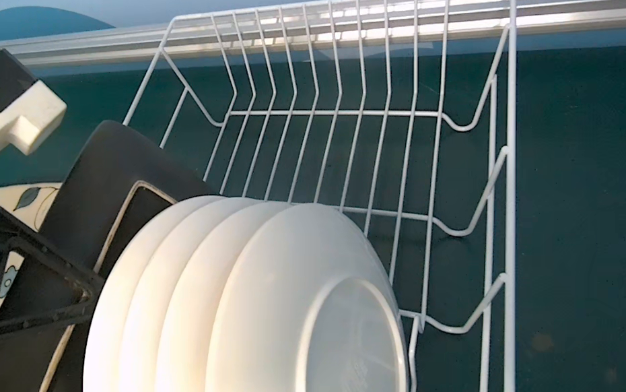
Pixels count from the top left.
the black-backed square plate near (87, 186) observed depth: 9.8 in
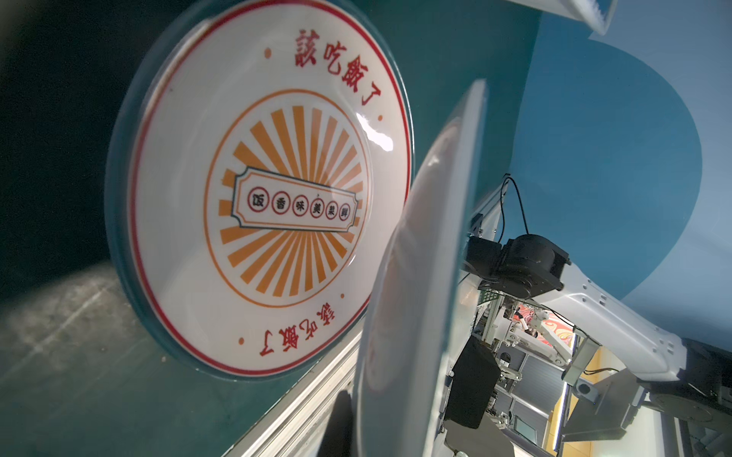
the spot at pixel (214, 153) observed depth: 4.1 in
